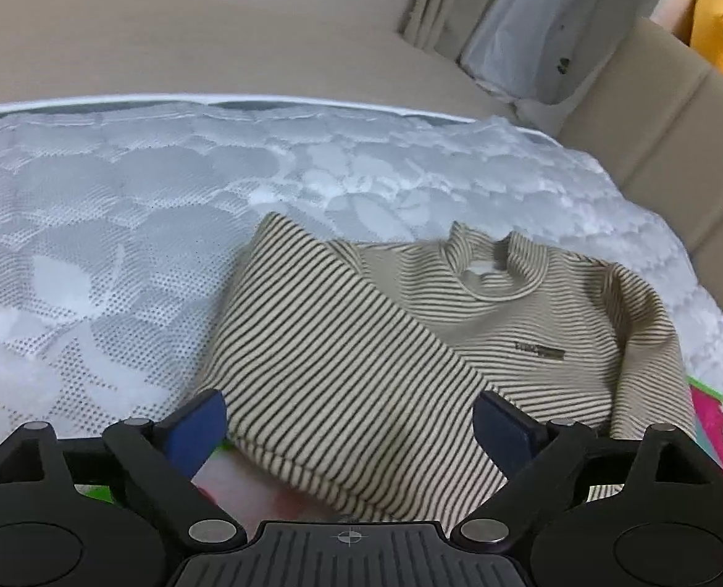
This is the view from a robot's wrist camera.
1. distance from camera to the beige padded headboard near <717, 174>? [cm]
61.0 centimetres
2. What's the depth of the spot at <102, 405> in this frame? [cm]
17.1 centimetres
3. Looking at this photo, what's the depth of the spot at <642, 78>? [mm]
681 millimetres
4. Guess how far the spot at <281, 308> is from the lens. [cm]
20.7 centimetres
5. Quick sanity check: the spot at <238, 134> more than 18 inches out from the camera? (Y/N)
N
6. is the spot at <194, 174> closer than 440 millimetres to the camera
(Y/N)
Y
